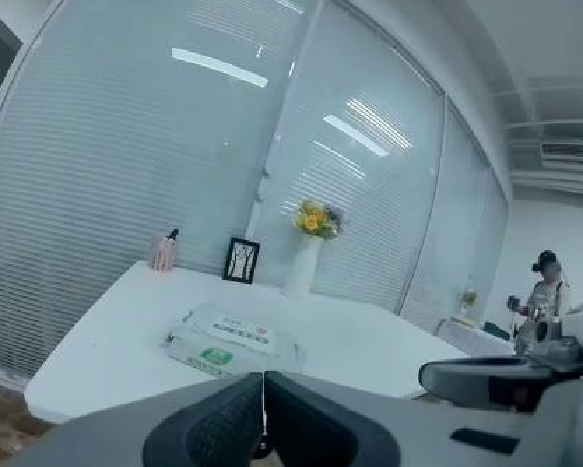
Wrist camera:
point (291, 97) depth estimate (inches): 31
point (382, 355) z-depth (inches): 17
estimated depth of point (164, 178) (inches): 25
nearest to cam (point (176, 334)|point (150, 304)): point (176, 334)
